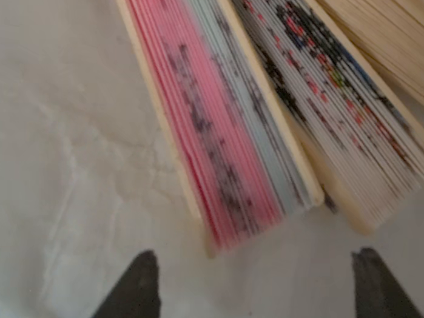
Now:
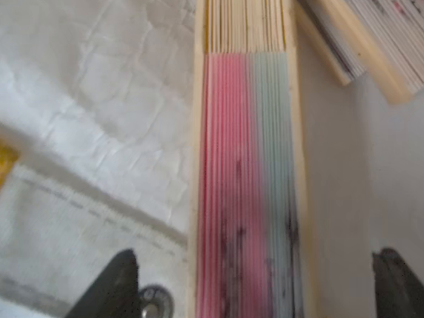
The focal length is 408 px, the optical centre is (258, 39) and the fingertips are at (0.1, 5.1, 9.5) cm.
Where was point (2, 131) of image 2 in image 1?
out of view
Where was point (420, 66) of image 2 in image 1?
[380, 201]
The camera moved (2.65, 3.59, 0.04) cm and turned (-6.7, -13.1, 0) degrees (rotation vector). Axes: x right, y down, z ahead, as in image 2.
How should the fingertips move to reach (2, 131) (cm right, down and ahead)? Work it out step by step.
Match in image 1: out of view, so can't triangulate
Depth: about 10.7 cm
Right of the camera = (x - centre x) * depth / focal length = (2 - 258) * 10.7 / 408 = -6.7 cm
Down from the camera = (y - centre y) * depth / focal length = (131 - 39) * 10.7 / 408 = 2.4 cm
Offset = (right, down, depth) - fingertips = (-6.7, 2.4, 10.7) - (0.1, 5.1, 9.5) = (-6.8, -2.7, 1.2) cm
Is that point where the fingertips would close? no
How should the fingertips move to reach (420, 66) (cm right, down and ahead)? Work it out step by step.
Match in image 1: (380, 201)
Lens distortion: small, but non-square pixels can throw off triangulation
Depth: about 13.6 cm
Right of the camera = (x - centre x) * depth / focal length = (420 - 258) * 13.6 / 408 = 5.4 cm
Down from the camera = (y - centre y) * depth / focal length = (66 - 39) * 13.6 / 408 = 0.9 cm
Offset = (right, down, depth) - fingertips = (5.4, 0.9, 13.6) - (0.1, 5.1, 9.5) = (5.3, -4.2, 4.1) cm
Is that point where the fingertips would close? no
